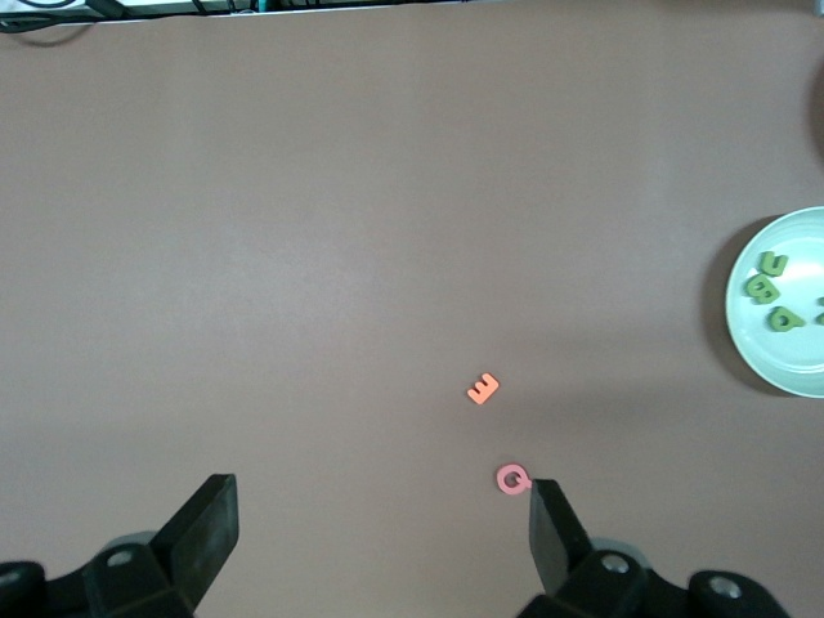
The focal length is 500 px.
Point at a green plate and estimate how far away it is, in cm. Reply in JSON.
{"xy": [786, 354], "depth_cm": 53.4}
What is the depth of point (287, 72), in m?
0.547
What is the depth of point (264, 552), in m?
0.558
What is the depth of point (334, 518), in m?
0.555
